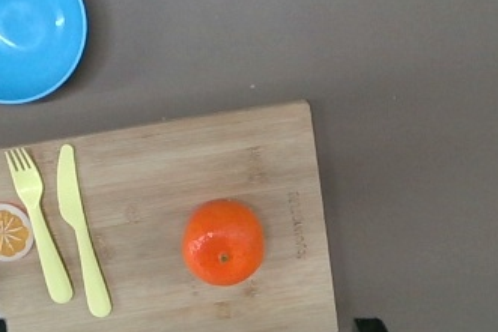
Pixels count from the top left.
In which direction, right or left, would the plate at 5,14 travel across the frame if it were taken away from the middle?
Left.
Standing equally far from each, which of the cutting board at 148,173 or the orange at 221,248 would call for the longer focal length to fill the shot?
The orange.
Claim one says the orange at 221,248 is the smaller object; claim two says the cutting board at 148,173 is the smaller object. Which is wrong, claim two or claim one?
Claim two.
